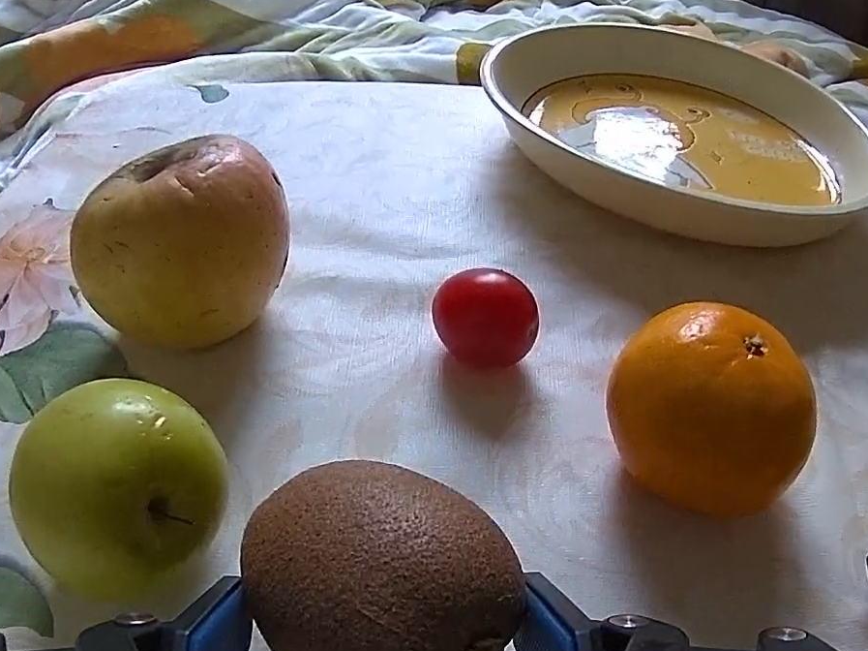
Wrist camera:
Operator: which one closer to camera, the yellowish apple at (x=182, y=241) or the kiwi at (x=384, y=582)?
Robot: kiwi
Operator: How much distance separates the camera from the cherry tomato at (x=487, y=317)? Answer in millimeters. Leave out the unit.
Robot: 205
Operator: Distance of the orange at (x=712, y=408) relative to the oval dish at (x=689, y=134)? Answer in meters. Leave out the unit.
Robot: 0.220
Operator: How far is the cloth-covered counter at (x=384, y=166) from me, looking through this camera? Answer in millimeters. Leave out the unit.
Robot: 300
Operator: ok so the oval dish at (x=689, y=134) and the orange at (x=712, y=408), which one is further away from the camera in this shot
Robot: oval dish
